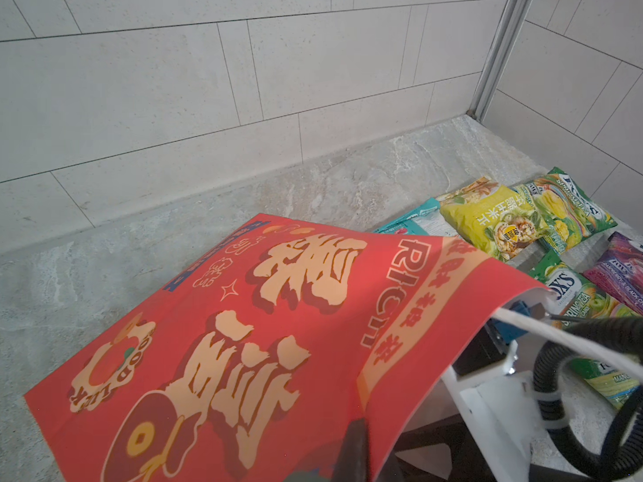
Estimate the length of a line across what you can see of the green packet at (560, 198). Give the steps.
Real size ≈ 12.7 cm
Edges: (548, 173), (582, 240)
Size in the image = √((582 - 548)² + (240 - 173)²) = 75 px
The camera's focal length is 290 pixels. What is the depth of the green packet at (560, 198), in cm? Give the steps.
Depth = focal length · real size / size in the image = 290 · 12.7 / 75 = 49.1 cm
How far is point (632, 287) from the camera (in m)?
0.408
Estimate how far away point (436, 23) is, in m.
0.522
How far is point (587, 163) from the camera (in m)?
0.618
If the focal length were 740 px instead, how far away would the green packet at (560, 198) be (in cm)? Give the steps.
Depth = focal length · real size / size in the image = 740 · 12.7 / 75 = 125.3 cm
